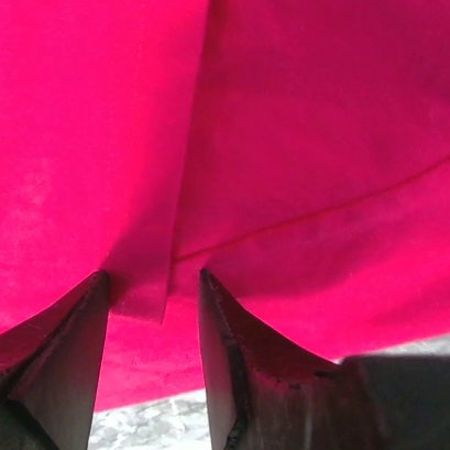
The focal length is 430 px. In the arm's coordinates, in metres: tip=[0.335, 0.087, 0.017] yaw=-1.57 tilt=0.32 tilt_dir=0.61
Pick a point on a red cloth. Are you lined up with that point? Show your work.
Red cloth: pixel (22, 130)
Spot straight below the gripper: (153, 280)
Error right in the picture ≈ -0.036 m
Error up in the picture ≈ 0.053 m
Picture right, in the arm's axes = (cos(yaw), sin(yaw)) = (cos(-1.57), sin(-1.57)) = (0.001, -1.000)
Picture up, in the arm's axes = (-sin(yaw), cos(yaw)) = (1.000, 0.001)
Move = error right × picture right + error up × picture up = -0.036 × (0.001, -1.000) + 0.053 × (1.000, 0.001) = (0.053, 0.036) m
New position = tip + move = (0.335, 0.087) + (0.053, 0.036) = (0.388, 0.123) m
Length of the move = √(0.053² + 0.036²) = 0.064 m
Lined up (within 0.02 m)? 0.064 ≥ 0.02, so no
